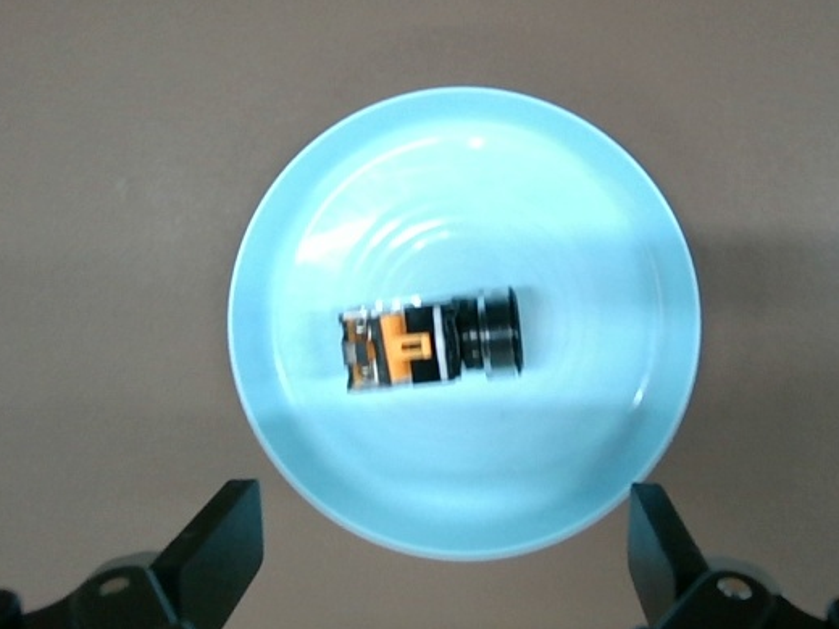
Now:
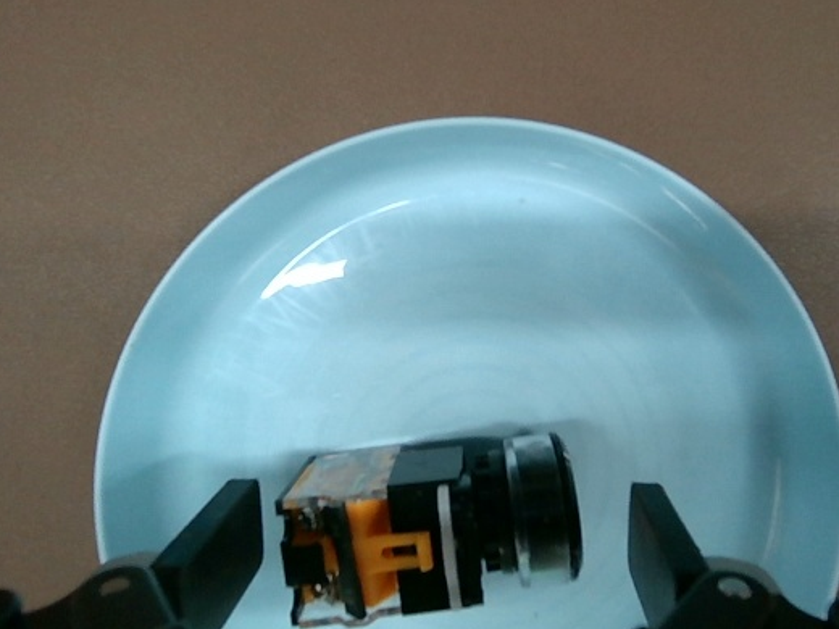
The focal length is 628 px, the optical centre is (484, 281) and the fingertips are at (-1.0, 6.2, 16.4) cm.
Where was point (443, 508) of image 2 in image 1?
[437, 319]
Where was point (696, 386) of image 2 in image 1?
[604, 259]
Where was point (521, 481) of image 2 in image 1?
[486, 313]
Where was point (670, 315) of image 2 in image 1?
[589, 215]
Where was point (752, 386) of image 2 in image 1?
[641, 259]
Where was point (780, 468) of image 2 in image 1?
[658, 312]
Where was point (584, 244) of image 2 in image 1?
[535, 170]
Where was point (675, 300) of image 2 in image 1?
[592, 205]
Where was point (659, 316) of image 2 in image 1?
[581, 216]
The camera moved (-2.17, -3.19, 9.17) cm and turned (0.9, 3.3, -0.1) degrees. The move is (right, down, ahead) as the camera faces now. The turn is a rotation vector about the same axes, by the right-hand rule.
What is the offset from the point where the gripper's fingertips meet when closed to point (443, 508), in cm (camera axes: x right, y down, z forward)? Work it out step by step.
Same point in image 1: (437, 319)
Lens distortion: small
Corrected for the turn = (437, 319) rotated by (-0.9, -3.3, 0.1) degrees = (400, 329)
Parallax in y = 329 - 508 = -179 px
Pixels from centre = 329 - 281 = 48 px
Depth = (focal length · move down - pixels from centre · move ahead) / parallax = (628 · (-3.19) - 48 · 9.17) / (-179) = (-2003.32 - 440.16) / (-179) = -2443.48 / (-179) = 13.7 cm
Right of the camera = (x - centre x) · depth / focal length = (443 - 484) · 13.7 / 628 = -0.9 cm
Down from the camera = (y - centre y) · depth / focal length = (508 - 281) · 13.7 / 628 = 5.0 cm
Offset = (right, down, depth) - fingertips = (-0.9, 5.0, 13.7) - (-1.0, 6.2, 16.4) = (0.1, -1.2, -2.7) cm
Between the fingers? maybe
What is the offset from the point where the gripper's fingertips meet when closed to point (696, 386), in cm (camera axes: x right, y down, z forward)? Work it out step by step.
Same point in image 1: (604, 259)
Lens distortion: small
Corrected for the turn = (604, 259) rotated by (-0.9, -3.3, 0.1) degrees = (567, 269)
Parallax in x = 567 - 696 = -129 px
Pixels from centre = 567 - 484 = 83 px
Depth = (focal length · move right - pixels from centre · move ahead) / parallax = (628 · (-2.17) - 83 · 9.17) / (-129) = (-1362.76 - 761.11) / (-129) = -2123.87 / (-129) = 16.5 cm
Right of the camera = (x - centre x) · depth / focal length = (696 - 484) · 16.5 / 628 = 5.6 cm
Down from the camera = (y - centre y) · depth / focal length = (386 - 281) · 16.5 / 628 = 2.8 cm
Offset = (right, down, depth) - fingertips = (5.6, 2.8, 16.5) - (-1.0, 6.2, 16.4) = (6.6, -3.4, 0.1) cm
Between the fingers? no
